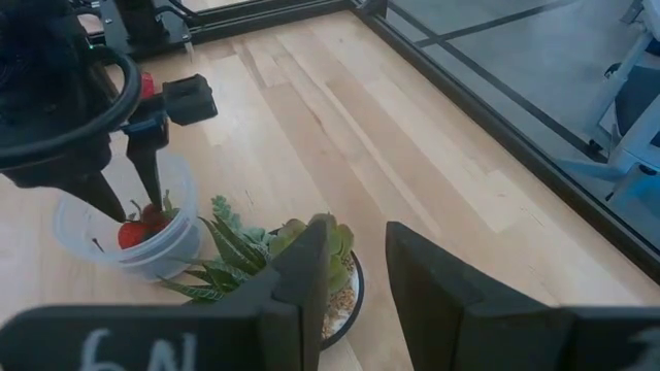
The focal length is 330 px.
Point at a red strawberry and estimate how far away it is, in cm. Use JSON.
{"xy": [134, 230], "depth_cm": 31.4}
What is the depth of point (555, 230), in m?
0.354
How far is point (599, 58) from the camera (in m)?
2.307
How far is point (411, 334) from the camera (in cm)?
8.3
